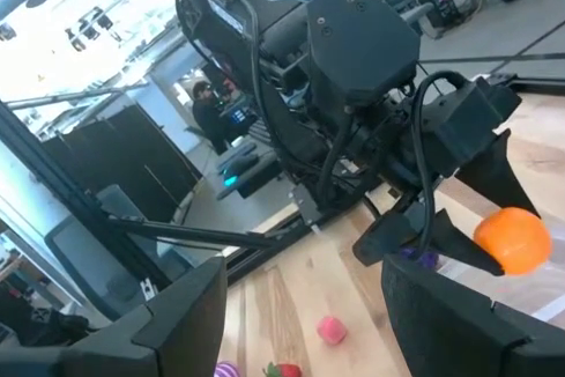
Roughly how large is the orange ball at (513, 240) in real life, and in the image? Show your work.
Physical size ~ 4.5 cm
Opposite edges: (496, 258), (538, 217)
Apparent size = sqrt((538 - 496)**2 + (258 - 217)**2) = 59 px
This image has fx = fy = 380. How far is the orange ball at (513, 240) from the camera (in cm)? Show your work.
Distance = focal length * physical size / apparent size = 380 * 4.5 / 59 = 29.0 cm
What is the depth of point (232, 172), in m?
1.117
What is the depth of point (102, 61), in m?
4.313
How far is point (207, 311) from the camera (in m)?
0.083
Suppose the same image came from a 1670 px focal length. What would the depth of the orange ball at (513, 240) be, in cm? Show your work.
Distance = focal length * physical size / apparent size = 1670 * 4.5 / 59 = 127.4 cm
